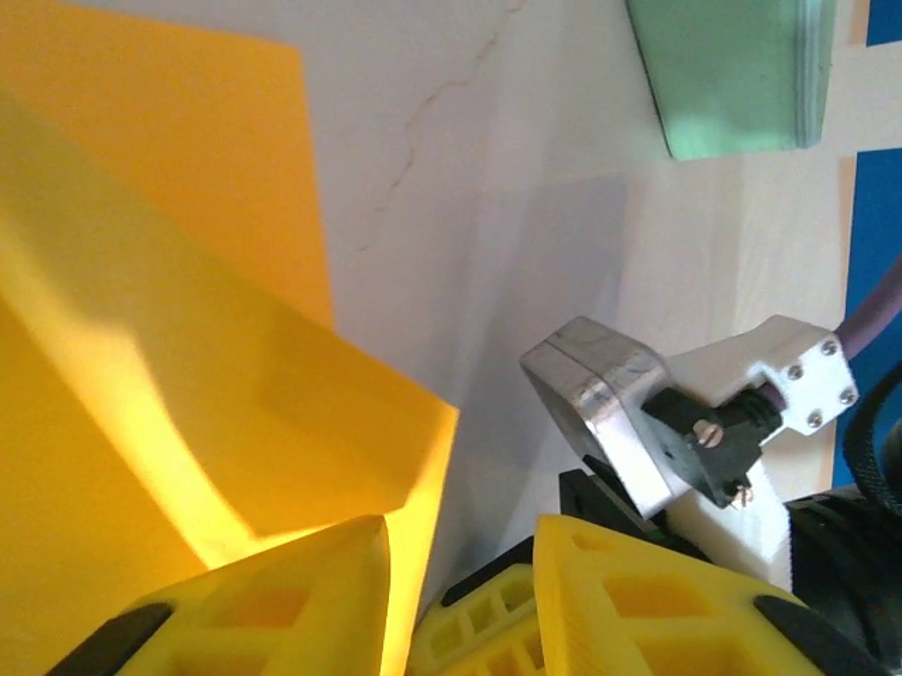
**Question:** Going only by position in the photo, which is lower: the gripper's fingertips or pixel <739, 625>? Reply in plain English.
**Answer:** In the photo, pixel <739, 625> appears lower than the gripper's fingertips.

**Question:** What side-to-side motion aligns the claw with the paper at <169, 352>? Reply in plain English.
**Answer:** Taken left-right from the claw, the paper at <169, 352> is located 5.1 cm to the left.

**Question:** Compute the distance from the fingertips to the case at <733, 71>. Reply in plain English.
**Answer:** The gap from the gripper tips to the case at <733, 71> is around 32.5 cm.

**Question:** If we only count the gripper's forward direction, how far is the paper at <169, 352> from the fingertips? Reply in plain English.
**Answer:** The approach depth from the fingertips to the paper at <169, 352> is about 1.6 cm.

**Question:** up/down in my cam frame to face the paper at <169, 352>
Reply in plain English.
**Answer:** In the wrist camera image, pointing straight at the paper at <169, 352> requires the gripper to move up.

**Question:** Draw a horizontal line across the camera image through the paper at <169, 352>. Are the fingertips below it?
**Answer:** Yes.

